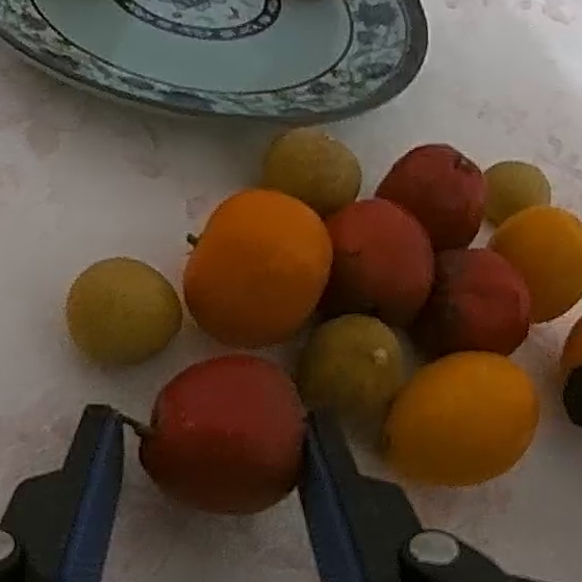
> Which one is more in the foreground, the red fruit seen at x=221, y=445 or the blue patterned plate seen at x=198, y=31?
red fruit
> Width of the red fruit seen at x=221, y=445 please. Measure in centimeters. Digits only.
2.7
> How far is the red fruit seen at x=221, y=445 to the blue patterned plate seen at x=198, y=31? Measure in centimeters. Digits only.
14.8
